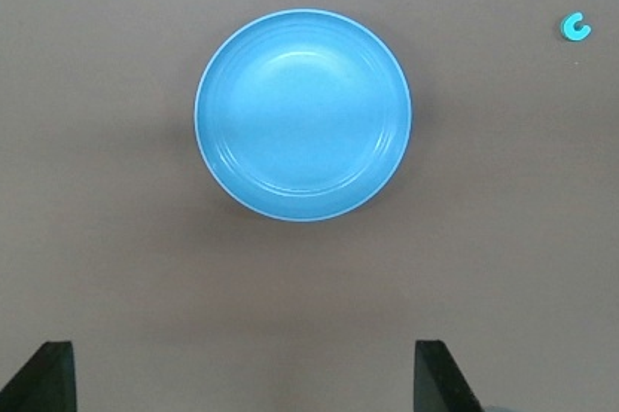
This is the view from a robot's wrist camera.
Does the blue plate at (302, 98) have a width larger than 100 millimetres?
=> yep
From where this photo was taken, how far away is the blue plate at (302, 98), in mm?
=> Close to 542 millimetres.
